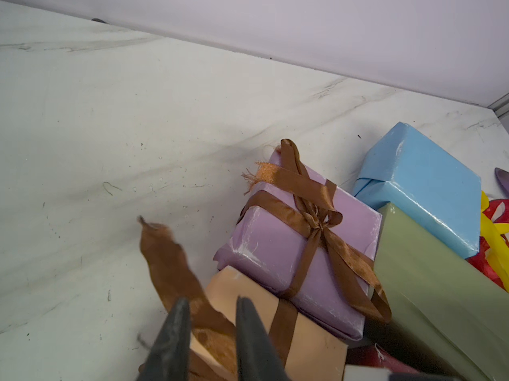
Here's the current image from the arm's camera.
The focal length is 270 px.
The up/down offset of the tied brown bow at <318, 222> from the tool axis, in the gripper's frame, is 9.0 centimetres down.
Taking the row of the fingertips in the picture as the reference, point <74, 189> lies above it.
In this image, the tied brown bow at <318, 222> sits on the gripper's right.
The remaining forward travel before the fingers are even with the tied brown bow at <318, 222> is 15.6 centimetres.
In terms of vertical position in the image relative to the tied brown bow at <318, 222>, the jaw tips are further down.
